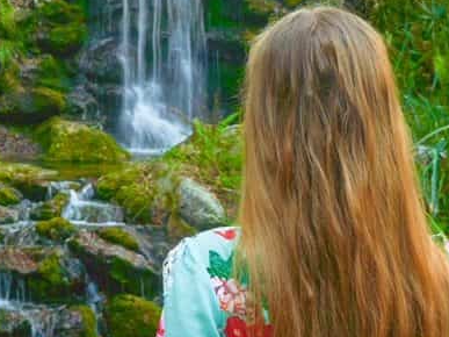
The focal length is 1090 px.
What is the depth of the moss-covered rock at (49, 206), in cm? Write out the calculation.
Opposite edges: (31, 219), (69, 196)
Real span ≈ 27.5 cm
Span in pixels = √((69 - 31)² + (219 - 196)²) = 44 px
Distance = focal length · real span / span in pixels = 1090 · 27.5 / 44 = 681.2 cm
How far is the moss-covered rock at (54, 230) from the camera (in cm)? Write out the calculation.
Opposite edges: (34, 223), (73, 234)
Real span ≈ 24.1 cm
Span in pixels = √((73 - 34)² + (234 - 223)²) = 41 px
Distance = focal length · real span / span in pixels = 1090 · 24.1 / 41 = 640.7 cm
